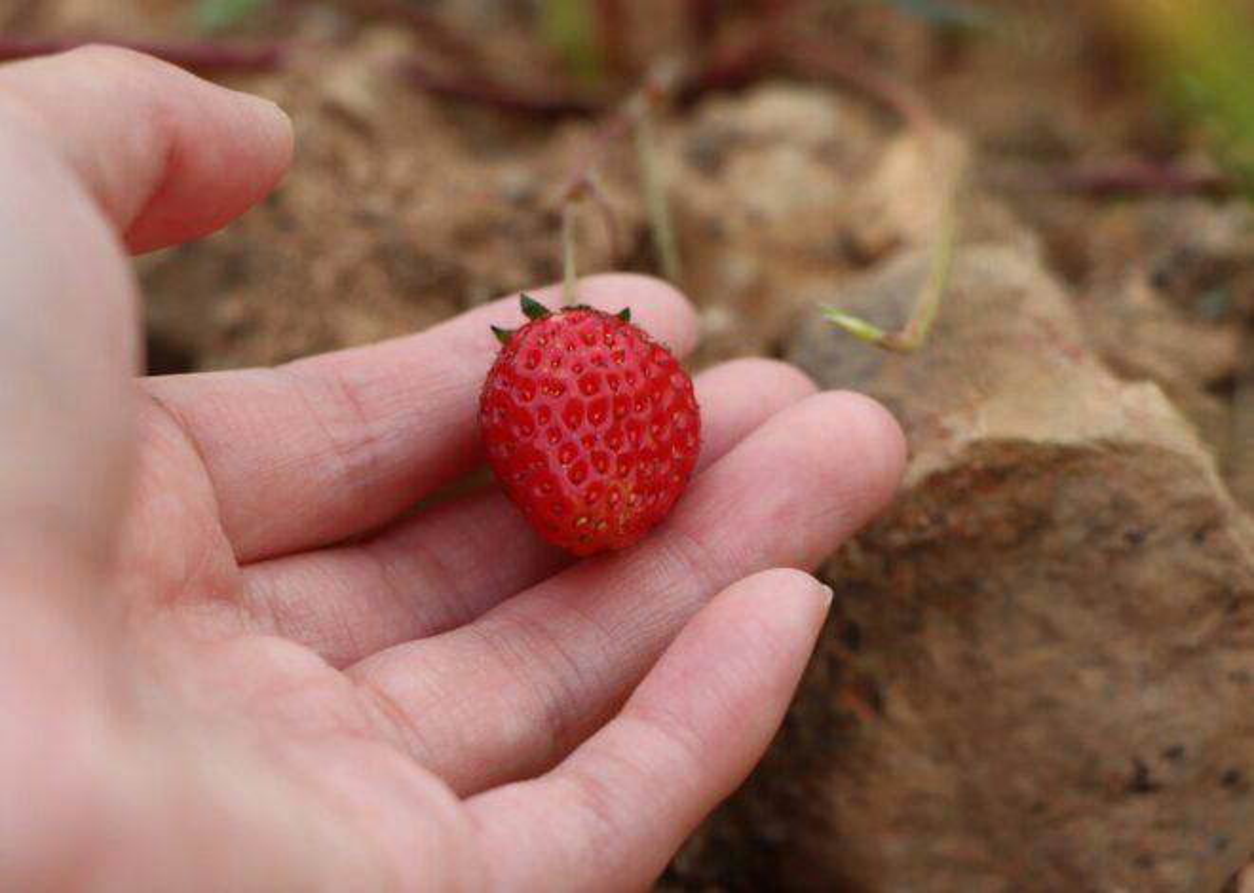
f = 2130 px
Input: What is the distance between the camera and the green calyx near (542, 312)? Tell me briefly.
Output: The camera is separated from the green calyx near (542, 312) by 8.3in.
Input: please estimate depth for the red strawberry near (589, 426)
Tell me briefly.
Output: The camera is separated from the red strawberry near (589, 426) by 8.0in.
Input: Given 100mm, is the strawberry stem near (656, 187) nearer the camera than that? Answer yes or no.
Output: no
